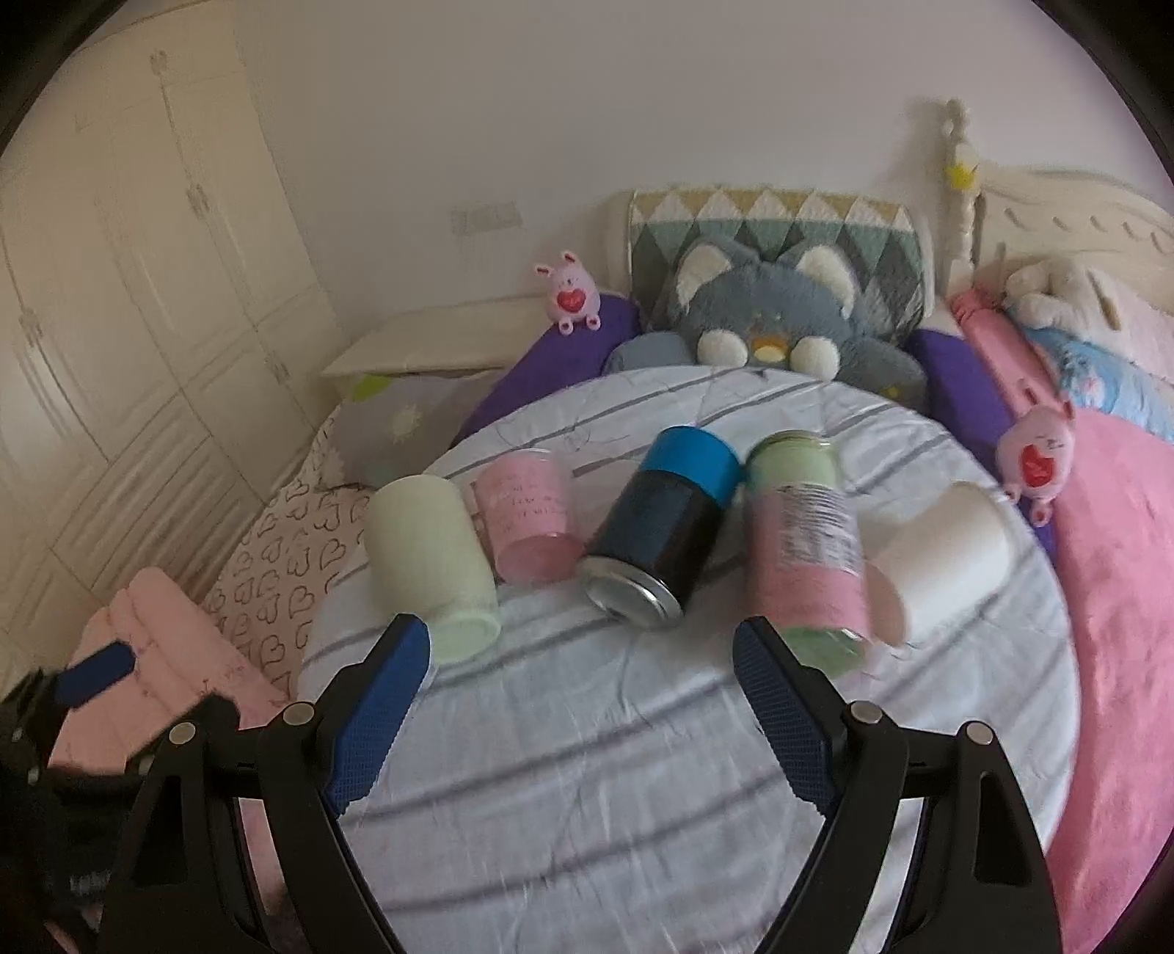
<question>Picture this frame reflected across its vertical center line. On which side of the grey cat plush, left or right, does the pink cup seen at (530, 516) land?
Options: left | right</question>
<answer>right</answer>
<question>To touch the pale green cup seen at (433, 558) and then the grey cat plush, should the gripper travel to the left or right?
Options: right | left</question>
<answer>right</answer>
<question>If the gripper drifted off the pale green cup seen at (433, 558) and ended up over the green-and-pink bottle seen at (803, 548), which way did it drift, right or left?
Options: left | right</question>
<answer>right</answer>
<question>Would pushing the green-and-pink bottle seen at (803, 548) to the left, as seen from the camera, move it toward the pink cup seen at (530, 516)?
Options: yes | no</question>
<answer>yes</answer>
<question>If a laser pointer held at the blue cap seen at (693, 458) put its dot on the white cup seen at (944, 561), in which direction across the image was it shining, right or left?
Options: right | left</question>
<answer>right</answer>
